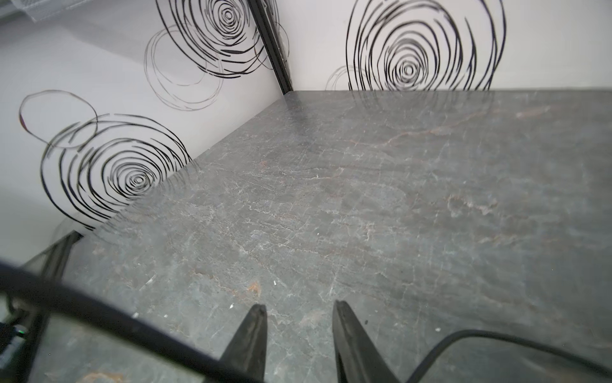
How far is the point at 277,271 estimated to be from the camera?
0.24m

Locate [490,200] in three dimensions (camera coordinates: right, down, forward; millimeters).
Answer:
(189, 10, 210)

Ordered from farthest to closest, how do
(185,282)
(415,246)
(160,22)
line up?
(160,22) > (185,282) > (415,246)

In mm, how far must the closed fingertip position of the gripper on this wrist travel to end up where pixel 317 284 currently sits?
129

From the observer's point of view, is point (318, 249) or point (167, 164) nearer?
point (318, 249)

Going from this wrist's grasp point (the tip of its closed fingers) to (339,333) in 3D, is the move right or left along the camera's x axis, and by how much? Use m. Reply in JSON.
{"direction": "right", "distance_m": 0.017}

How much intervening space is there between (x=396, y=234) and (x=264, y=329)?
0.18 metres

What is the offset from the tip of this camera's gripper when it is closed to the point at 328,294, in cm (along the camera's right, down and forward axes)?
(2.9, 4.3, 11.0)

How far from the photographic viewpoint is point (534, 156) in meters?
0.23

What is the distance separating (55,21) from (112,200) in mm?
379

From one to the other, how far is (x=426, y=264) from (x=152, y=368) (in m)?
0.29

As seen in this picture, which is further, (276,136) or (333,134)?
(276,136)

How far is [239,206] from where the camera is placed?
361 millimetres

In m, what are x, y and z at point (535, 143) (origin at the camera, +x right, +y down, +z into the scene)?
(0.261, -0.048, 0.236)

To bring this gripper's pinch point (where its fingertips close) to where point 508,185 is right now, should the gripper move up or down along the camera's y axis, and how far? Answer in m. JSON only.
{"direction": "up", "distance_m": 0.055}

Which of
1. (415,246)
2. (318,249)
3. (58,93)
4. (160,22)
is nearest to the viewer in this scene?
(415,246)

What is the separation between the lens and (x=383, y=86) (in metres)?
0.51

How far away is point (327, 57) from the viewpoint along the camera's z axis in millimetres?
594

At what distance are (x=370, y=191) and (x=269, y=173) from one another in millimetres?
195

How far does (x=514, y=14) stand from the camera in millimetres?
303

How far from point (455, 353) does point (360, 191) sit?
17.3 centimetres

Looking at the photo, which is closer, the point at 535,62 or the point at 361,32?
the point at 535,62

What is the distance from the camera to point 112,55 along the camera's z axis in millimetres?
502

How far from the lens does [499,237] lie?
184 mm

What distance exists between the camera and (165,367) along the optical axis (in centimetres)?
21.3

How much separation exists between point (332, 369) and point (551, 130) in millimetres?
330

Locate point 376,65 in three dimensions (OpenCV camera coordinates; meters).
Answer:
(0.183, -0.271, 0.500)
